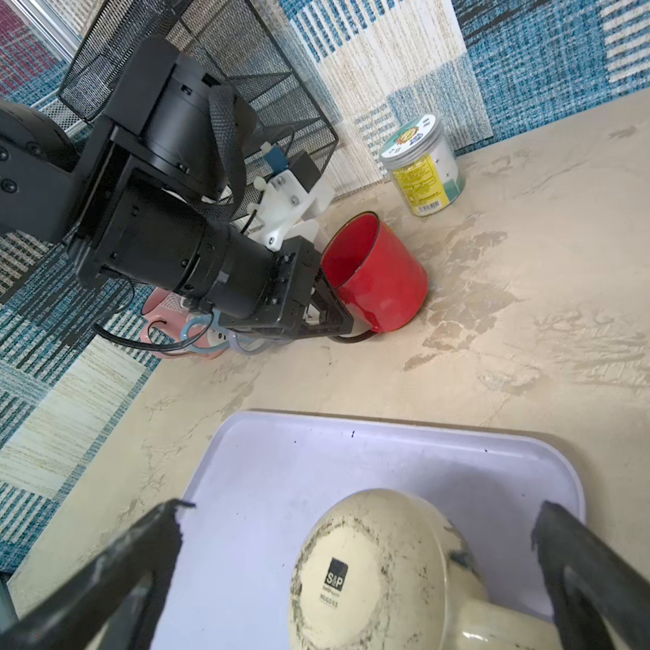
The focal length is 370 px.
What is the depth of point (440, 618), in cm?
15.1
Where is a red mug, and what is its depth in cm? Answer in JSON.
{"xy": [379, 282], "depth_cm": 33.7}
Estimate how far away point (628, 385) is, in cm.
23.4
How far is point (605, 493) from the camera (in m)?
0.21
